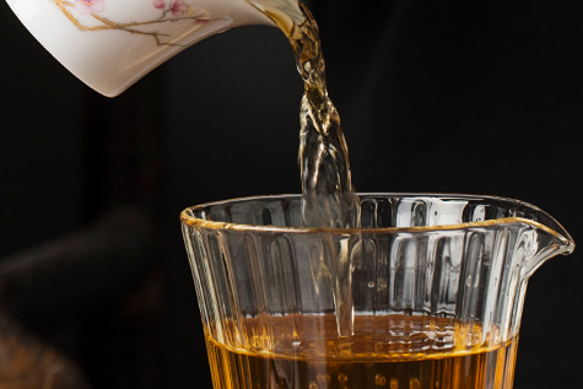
(1) How far is the glass pitcher at pixel (365,339) from me, looking through this camera? [inches] Tell me briefly.
Solution: Somewhere near 19.9 inches.
